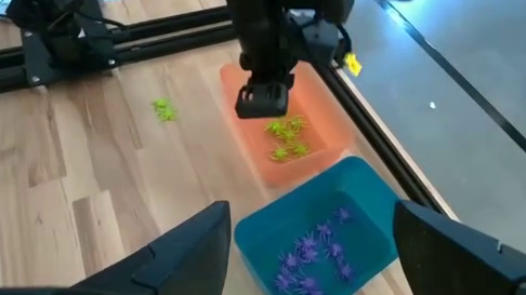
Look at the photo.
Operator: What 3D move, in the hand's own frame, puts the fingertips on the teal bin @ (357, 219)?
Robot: Right 0.085 m, then down 0.184 m, then forward 0.301 m.
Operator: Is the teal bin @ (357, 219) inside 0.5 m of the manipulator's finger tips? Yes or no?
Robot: Yes.
